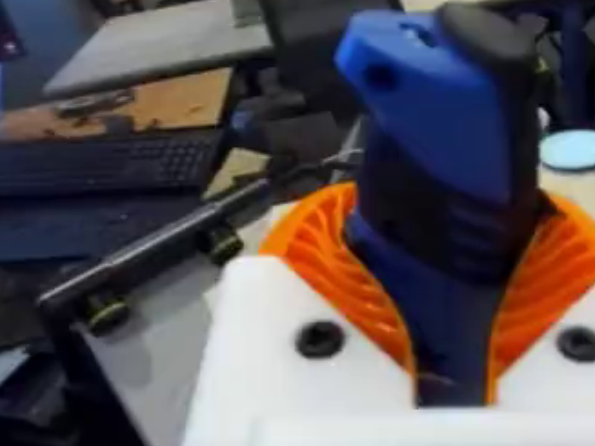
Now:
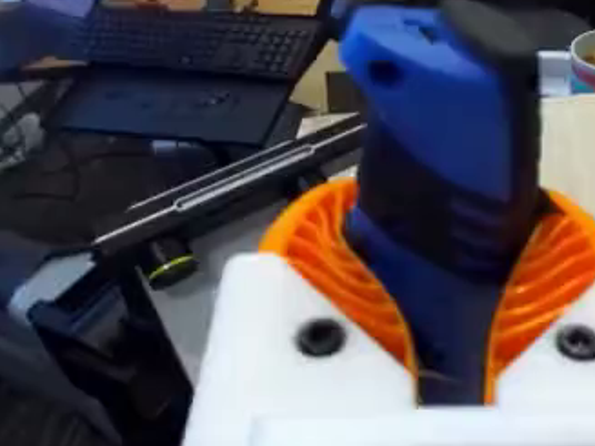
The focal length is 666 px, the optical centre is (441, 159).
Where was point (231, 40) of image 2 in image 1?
[136, 158]
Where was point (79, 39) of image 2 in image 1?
out of view
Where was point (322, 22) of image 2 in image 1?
[225, 132]
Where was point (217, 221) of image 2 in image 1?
[146, 273]
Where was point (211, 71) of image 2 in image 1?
[119, 189]
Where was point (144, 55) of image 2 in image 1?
[48, 183]
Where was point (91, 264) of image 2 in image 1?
[26, 356]
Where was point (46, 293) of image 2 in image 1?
out of view
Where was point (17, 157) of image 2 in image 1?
out of view
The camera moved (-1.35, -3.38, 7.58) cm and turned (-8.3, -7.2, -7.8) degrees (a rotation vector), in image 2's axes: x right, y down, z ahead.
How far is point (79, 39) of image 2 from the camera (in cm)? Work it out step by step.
Same point in image 1: out of view, so can't triangulate
Depth by eye ~ 113.8 cm
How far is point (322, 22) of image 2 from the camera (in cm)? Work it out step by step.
Same point in image 1: (225, 132)
Lens distortion: small
Corrected for the turn = (225, 132) rotated by (8.3, 7.2, 7.8) degrees = (323, 13)
Shift in y = 13 - 22 = -9 px, too small to triangulate
Depth by eye ~ 108.6 cm
